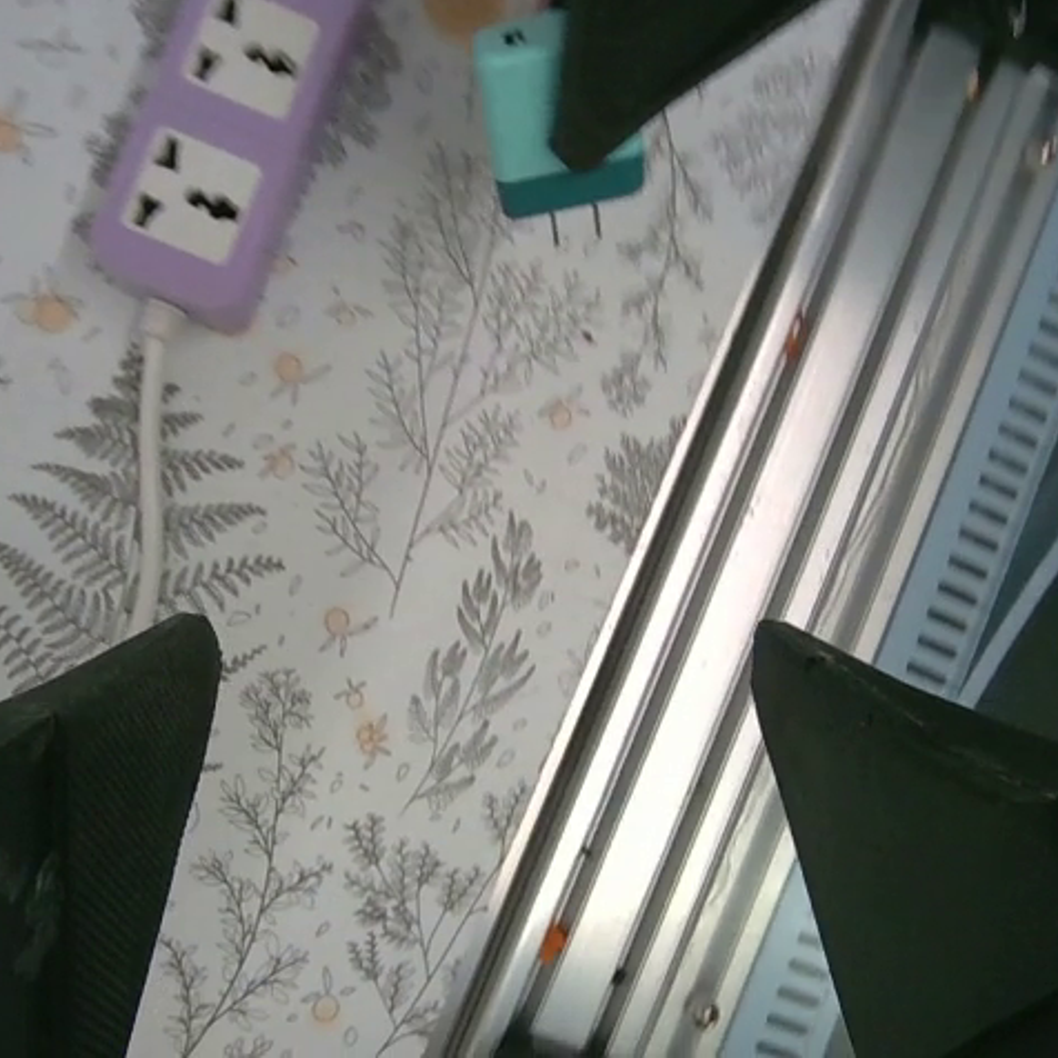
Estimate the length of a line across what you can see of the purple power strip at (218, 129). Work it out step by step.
Real size ≈ 5.2 cm
Endpoints: (145, 100), (308, 166)
Size in pixels = √((308 - 145)² + (166 - 100)²) = 176 px
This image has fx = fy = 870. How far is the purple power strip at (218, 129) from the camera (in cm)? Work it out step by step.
Depth = focal length × real size / size in pixels = 870 × 5.2 / 176 = 25.7 cm
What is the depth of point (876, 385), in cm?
33.0
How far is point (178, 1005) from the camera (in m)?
0.297
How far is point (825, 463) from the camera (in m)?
0.328
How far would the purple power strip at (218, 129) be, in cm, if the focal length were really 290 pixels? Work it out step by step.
Depth = focal length × real size / size in pixels = 290 × 5.2 / 176 = 8.6 cm
